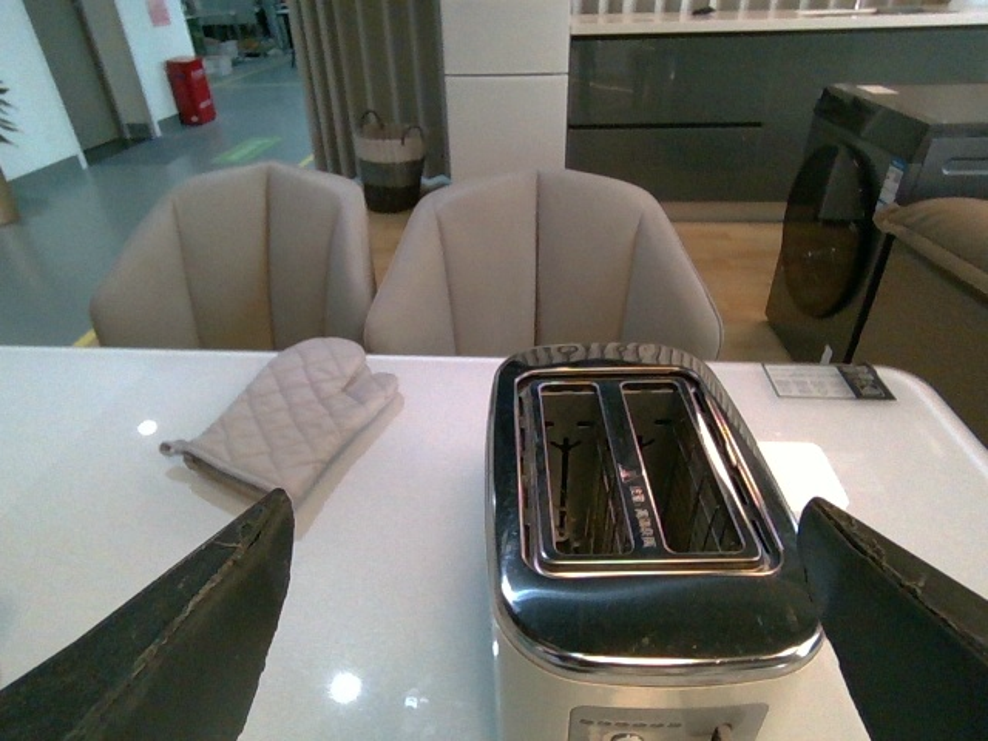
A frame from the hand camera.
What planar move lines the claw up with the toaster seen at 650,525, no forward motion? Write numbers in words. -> right seven centimetres, then down fourteen centimetres
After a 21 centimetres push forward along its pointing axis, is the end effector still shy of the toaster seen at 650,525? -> no
